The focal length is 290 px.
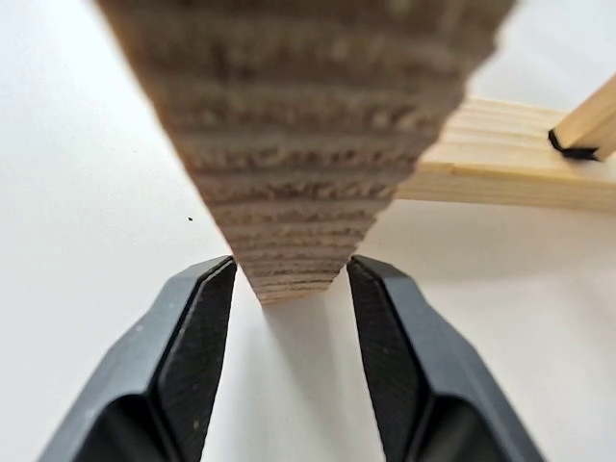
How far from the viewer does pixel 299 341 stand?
11.0cm

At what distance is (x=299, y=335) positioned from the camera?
111 millimetres

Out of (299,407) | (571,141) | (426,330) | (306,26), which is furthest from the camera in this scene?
(571,141)

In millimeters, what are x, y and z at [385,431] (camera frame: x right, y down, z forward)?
(19, 43, 68)

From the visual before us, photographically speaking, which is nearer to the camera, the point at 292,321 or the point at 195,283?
the point at 195,283

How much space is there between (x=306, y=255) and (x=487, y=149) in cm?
9.3

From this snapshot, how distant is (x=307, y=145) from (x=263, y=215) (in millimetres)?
20

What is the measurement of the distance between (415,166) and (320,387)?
0.085 m

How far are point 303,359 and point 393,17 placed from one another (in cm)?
10.1

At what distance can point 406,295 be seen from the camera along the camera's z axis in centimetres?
6.8

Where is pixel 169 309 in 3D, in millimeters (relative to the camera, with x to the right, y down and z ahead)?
(-29, 14, 64)

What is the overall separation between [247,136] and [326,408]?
96 millimetres

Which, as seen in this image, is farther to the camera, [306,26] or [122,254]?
[122,254]

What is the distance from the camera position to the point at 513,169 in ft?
0.377

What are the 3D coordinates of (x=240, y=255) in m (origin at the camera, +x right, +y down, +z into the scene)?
(-0.015, 0.002, 0.072)

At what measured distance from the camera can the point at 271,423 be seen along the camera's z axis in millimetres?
99

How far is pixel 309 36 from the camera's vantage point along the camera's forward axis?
0.101 ft

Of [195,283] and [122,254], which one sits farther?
[122,254]

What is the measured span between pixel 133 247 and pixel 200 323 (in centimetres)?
7.0

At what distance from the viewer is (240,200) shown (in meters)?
0.054

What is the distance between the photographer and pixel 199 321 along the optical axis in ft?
0.223

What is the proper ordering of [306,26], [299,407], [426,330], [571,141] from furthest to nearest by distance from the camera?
1. [571,141]
2. [299,407]
3. [426,330]
4. [306,26]

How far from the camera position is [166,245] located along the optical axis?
0.121 m
